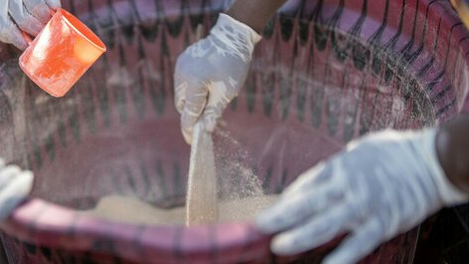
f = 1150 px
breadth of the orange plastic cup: 0.3 ft
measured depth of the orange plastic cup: 4.2 ft
